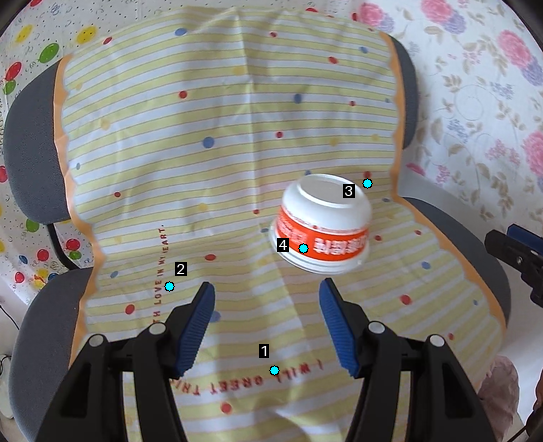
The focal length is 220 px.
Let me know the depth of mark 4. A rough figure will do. About 0.25 metres.
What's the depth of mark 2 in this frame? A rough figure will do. About 0.24 metres.
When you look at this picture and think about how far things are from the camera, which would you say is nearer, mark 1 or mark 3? Mark 1.
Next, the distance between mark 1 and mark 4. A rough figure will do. About 0.14 metres.
